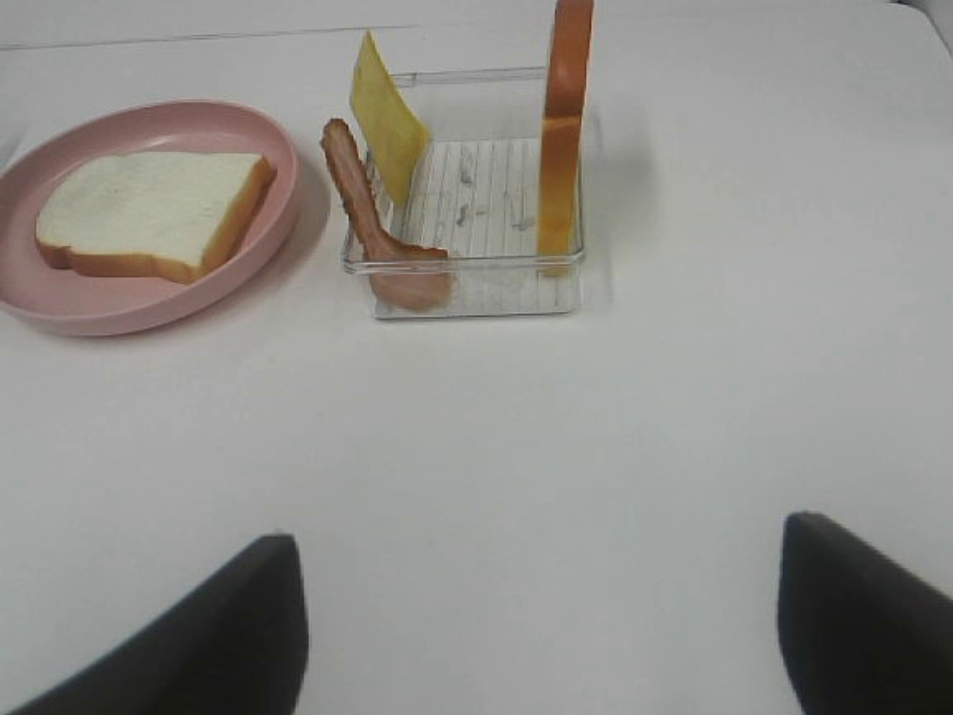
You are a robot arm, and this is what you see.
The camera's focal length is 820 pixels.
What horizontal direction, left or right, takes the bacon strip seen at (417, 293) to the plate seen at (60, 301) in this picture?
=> left
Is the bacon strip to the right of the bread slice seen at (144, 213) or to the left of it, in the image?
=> right
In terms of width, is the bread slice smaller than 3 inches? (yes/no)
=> no
